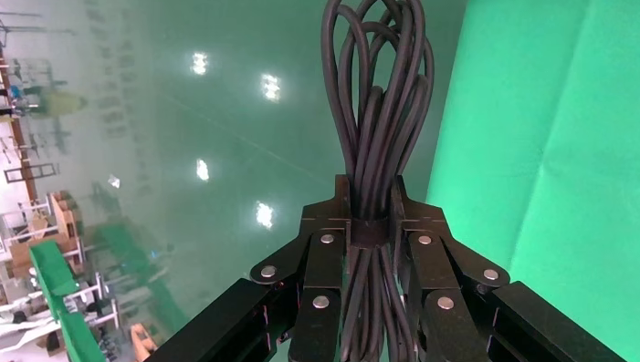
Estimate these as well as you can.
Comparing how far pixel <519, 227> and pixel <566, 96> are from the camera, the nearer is pixel <566, 96>.
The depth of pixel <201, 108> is 81.9 cm.
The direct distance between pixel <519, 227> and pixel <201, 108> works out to 64.1 cm.
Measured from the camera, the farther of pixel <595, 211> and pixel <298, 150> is pixel <298, 150>.
